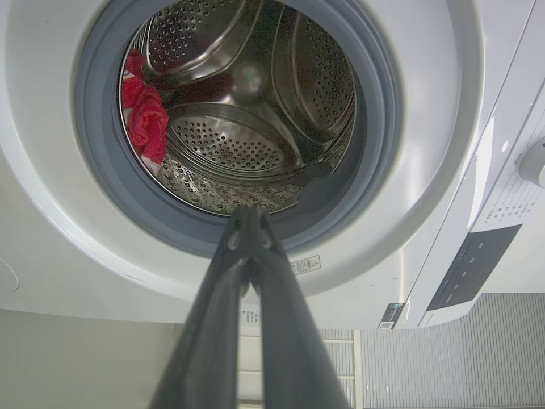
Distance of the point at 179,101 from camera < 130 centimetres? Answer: yes
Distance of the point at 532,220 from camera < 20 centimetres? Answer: no
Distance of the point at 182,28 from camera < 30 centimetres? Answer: no
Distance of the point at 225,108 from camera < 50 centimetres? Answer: no
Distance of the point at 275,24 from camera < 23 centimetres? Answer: no
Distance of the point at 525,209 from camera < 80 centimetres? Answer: yes
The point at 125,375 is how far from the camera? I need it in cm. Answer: around 100.7 centimetres
